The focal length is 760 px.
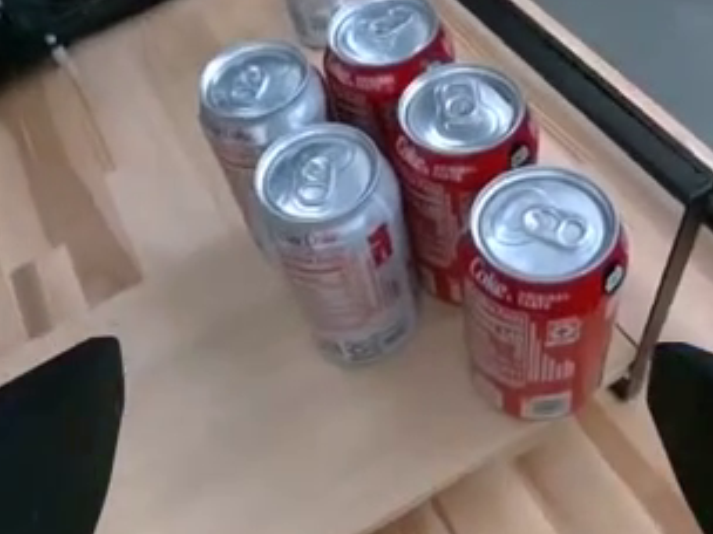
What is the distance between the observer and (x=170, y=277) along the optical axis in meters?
0.458

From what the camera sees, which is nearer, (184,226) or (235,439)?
(235,439)

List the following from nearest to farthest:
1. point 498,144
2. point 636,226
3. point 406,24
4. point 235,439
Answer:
1. point 498,144
2. point 406,24
3. point 235,439
4. point 636,226

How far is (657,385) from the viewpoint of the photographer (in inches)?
4.26

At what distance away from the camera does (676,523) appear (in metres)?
0.381

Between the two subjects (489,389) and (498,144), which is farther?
(489,389)

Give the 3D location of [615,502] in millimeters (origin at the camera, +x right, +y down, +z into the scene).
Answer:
(131, 119, 391)

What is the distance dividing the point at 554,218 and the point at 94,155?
16.42 inches

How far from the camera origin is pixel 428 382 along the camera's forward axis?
1.292 feet

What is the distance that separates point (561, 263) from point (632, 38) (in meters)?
1.686

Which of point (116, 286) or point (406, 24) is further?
point (116, 286)

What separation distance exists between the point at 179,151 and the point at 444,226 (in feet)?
0.980

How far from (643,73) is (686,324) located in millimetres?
1428

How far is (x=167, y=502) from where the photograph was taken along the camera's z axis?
381 millimetres

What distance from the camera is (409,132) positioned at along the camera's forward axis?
32.6cm

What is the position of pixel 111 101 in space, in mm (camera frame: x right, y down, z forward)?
(-205, -138, 622)

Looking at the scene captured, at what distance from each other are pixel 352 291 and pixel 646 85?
1539mm

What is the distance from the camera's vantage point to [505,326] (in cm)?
29.9

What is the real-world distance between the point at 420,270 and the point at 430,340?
0.038 metres

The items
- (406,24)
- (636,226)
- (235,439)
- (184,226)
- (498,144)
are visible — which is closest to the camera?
(498,144)

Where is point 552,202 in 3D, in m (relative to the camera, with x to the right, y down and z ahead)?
(0.075, -0.025, 0.294)

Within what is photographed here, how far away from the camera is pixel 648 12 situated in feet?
5.937

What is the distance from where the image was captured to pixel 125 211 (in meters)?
0.552
